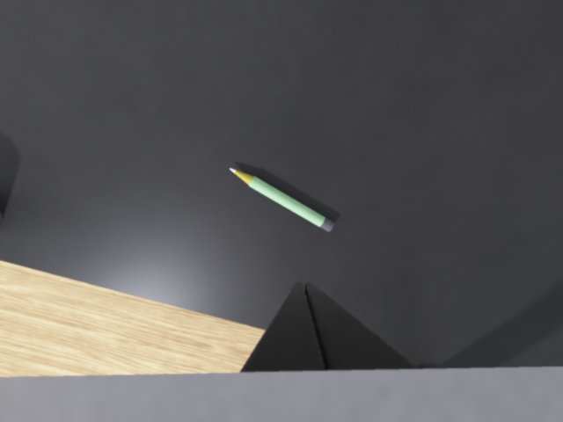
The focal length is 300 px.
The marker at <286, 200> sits 29.4 centimetres from the camera.
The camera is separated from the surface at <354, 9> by 25.6 centimetres.
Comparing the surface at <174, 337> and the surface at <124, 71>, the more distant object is the surface at <174, 337>.
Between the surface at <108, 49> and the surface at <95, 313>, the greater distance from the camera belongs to the surface at <95, 313>.
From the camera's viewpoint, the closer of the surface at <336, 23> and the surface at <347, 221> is the surface at <336, 23>.
